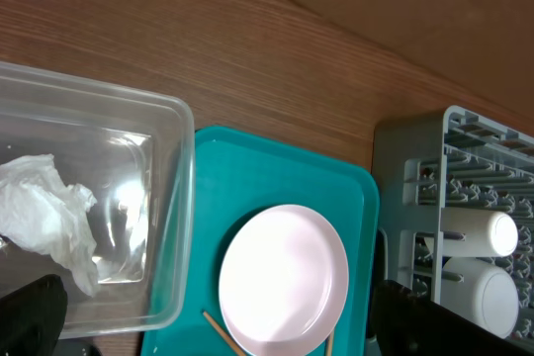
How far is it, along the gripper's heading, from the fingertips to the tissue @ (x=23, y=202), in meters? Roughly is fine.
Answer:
Approximately 0.15 meters.
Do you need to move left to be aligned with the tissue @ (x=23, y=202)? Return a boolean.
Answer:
true
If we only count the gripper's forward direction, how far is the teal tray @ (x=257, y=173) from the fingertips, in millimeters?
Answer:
Still 297 millimeters.
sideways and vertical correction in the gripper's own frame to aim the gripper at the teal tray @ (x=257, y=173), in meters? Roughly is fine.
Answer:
You'd move 0.05 meters to the right and 0.10 meters down.
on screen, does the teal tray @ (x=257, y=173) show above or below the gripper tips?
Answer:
The teal tray @ (x=257, y=173) appears above the gripper tips in the 2D image.
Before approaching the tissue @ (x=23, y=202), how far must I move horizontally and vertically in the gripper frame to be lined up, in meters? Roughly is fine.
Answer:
The in-plane displacement from the gripper axis to the tissue @ (x=23, y=202) amounts to 0.16 meters to the left and 0.06 meters down.
